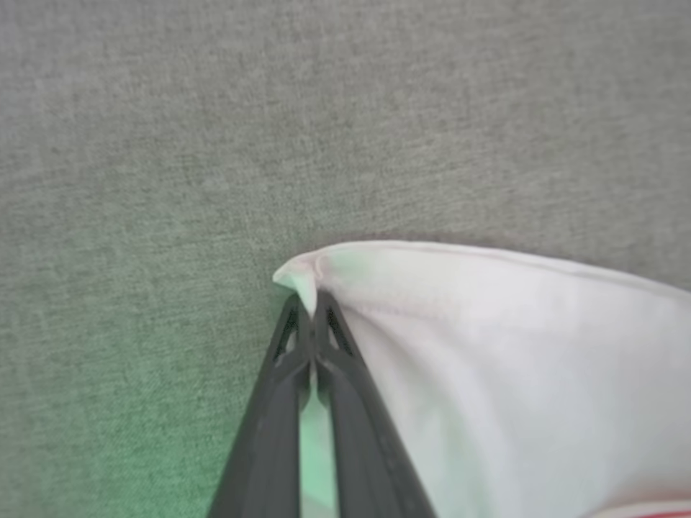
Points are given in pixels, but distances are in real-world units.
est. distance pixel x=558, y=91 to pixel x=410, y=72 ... 4.9 cm
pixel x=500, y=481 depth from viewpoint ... 11.6 cm
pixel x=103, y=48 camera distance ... 9.7 cm
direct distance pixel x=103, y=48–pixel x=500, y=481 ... 18.2 cm
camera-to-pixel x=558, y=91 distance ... 11.6 cm
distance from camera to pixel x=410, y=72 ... 10.9 cm
